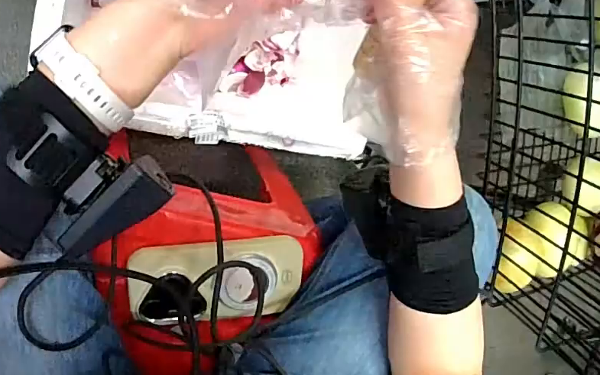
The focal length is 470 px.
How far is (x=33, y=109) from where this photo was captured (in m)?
0.20

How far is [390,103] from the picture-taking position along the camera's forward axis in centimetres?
26.8

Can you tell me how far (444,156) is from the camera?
283 millimetres

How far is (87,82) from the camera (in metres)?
0.21

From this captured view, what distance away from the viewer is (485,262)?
0.42 metres

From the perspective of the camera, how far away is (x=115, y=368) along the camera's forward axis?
35.0 cm

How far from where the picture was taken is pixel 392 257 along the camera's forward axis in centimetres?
34.4

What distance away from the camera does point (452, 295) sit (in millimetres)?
325

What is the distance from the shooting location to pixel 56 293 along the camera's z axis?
0.30m
